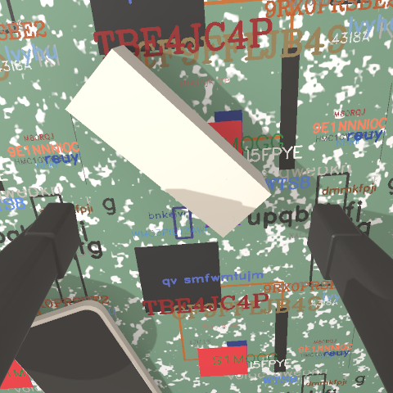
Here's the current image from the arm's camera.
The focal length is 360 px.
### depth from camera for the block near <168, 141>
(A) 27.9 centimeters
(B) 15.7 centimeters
B

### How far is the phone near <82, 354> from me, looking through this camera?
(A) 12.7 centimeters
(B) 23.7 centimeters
B

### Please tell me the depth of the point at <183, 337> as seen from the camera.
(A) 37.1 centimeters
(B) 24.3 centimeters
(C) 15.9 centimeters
B

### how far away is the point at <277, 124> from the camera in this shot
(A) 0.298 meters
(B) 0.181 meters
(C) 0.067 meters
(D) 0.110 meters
B

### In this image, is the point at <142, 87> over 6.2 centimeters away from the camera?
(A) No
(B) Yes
B

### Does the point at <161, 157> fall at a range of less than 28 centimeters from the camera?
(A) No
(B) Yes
B

